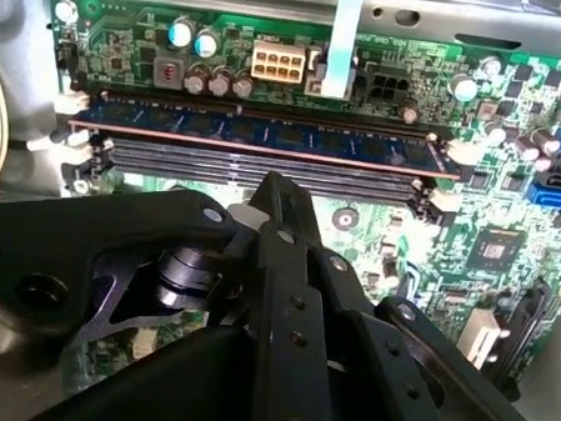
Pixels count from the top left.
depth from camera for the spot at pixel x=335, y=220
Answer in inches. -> 8.9 in
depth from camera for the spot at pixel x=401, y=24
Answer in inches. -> 7.5 in
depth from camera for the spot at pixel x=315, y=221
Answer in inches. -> 5.6 in
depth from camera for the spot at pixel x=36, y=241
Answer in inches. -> 3.0 in
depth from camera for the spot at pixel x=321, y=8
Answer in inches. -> 7.4 in
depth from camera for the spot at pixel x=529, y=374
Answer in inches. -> 10.9 in
